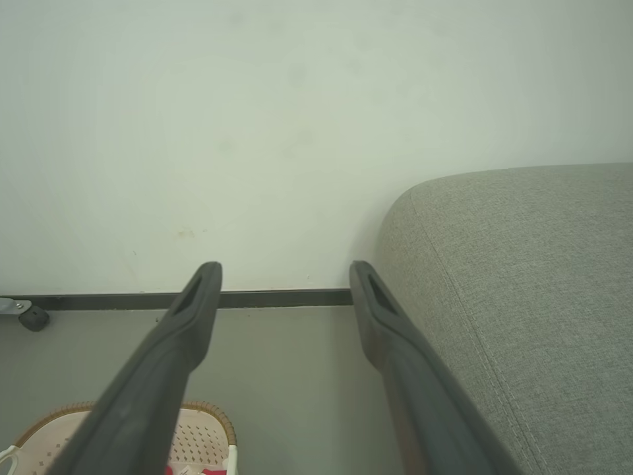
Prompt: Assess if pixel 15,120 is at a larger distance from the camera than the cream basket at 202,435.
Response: yes

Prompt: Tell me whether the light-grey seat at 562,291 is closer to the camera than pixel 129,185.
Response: yes

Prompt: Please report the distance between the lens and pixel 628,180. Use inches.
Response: I'd say 14.8 inches.

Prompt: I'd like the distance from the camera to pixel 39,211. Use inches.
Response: Maybe 23.8 inches.

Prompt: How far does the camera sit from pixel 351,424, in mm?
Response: 504 millimetres or so.

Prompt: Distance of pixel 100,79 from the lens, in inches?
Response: It's about 18.7 inches away.

